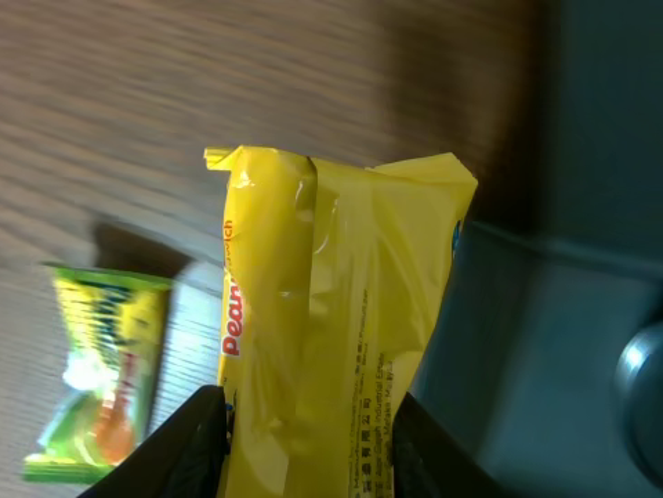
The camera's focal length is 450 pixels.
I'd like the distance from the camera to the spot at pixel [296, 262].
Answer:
approx. 78 mm
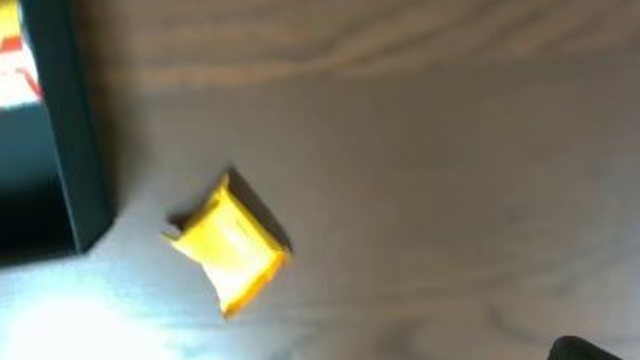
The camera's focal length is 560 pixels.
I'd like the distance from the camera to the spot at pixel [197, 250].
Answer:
approx. 361 mm
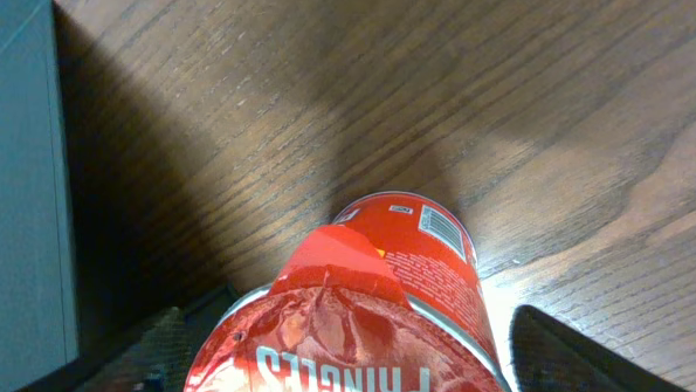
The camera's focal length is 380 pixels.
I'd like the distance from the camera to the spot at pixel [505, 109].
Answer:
approx. 149 mm
